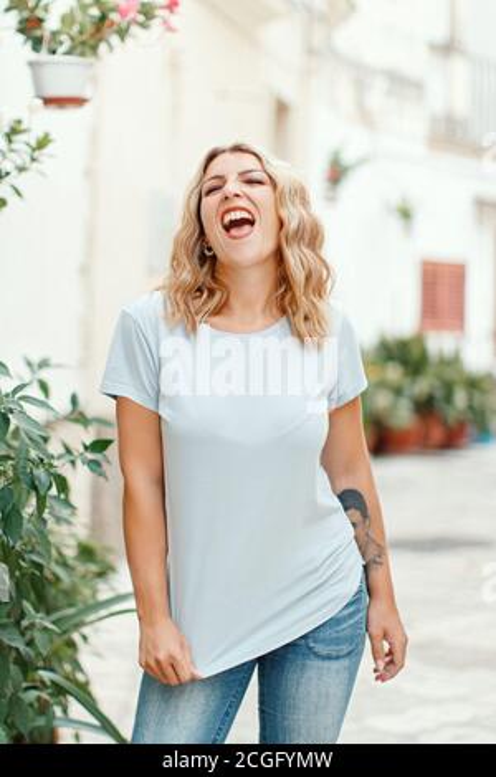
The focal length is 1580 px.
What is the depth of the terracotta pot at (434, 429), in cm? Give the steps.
Opposite edges: (433, 413), (435, 450)
Real span ≈ 37.4 cm
Span in pixels = √((435 − 433)² + (450 − 413)²) = 37 px
Depth = focal length × real span / span in pixels = 1580 × 37.4 / 37 = 1597.1 cm
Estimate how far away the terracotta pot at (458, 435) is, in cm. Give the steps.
Opposite edges: (457, 422), (457, 449)
Real span ≈ 26.9 cm
Span in pixels = 449 − 422 = 27 px
Depth = focal length × real span / span in pixels = 1580 × 26.9 / 27 = 1574.1 cm
